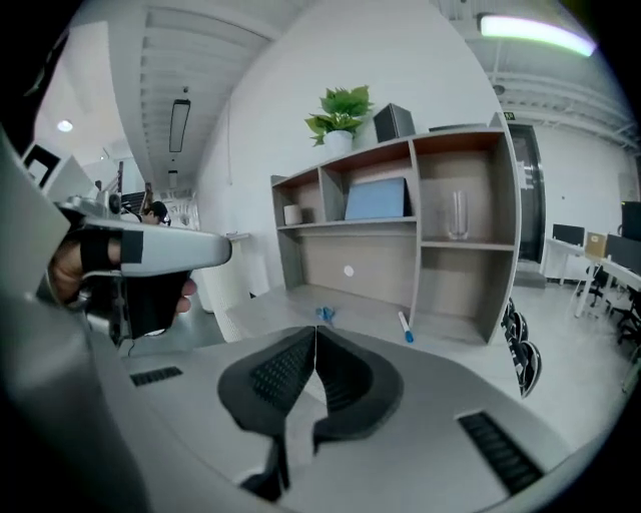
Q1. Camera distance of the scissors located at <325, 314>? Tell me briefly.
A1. Looks like 55.2 centimetres.

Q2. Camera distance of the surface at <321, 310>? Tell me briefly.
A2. Looks like 58.6 centimetres.

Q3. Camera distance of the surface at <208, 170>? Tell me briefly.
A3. Looks like 199.8 centimetres.

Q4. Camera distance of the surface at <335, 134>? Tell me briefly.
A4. Looks like 43.1 centimetres.

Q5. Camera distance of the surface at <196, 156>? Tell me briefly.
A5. Looks like 237.8 centimetres.

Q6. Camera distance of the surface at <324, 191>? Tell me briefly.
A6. Looks like 51.6 centimetres.

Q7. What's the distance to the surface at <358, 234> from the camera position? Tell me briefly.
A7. Somewhere near 59.8 centimetres.

